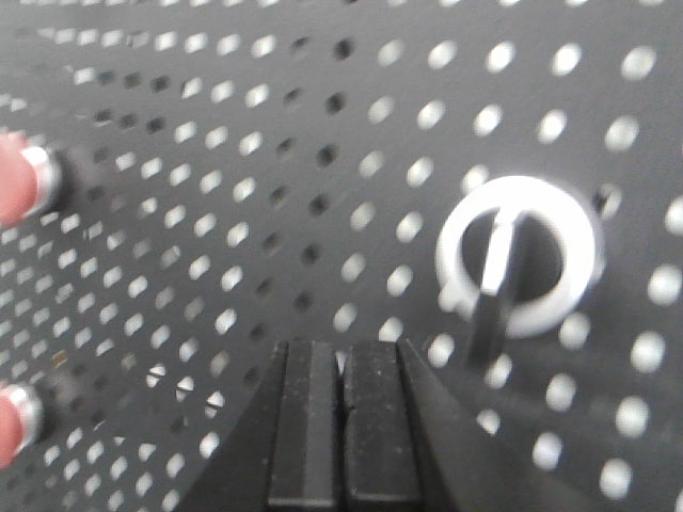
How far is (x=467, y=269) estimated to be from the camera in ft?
0.457

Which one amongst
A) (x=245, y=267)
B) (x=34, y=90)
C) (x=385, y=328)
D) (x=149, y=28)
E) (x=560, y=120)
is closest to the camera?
(x=560, y=120)

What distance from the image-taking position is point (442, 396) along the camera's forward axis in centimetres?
9.6

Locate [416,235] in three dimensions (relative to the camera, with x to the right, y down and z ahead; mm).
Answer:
(23, -2, 155)

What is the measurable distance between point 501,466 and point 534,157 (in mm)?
91

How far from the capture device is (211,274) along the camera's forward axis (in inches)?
7.84

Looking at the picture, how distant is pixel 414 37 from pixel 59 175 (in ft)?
0.570

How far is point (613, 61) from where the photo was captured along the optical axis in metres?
0.130

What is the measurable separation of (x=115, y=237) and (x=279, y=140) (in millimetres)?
91

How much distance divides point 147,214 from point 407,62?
0.119 m

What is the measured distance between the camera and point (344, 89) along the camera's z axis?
0.539ft

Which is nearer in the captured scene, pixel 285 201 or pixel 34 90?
pixel 285 201

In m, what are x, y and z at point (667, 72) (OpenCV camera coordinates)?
(0.077, -0.040, 0.125)

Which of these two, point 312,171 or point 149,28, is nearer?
point 312,171

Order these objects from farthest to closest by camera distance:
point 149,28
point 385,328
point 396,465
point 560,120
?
point 149,28 → point 385,328 → point 560,120 → point 396,465

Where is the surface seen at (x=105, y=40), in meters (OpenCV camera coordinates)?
(-0.098, -0.084, 0.223)

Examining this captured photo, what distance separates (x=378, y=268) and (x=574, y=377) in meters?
0.061

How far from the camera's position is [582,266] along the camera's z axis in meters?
0.124

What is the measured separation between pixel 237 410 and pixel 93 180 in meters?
0.118

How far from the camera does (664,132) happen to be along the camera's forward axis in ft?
0.410

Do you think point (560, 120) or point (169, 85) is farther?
point (169, 85)

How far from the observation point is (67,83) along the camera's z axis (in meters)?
0.237

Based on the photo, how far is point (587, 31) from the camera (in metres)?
0.134
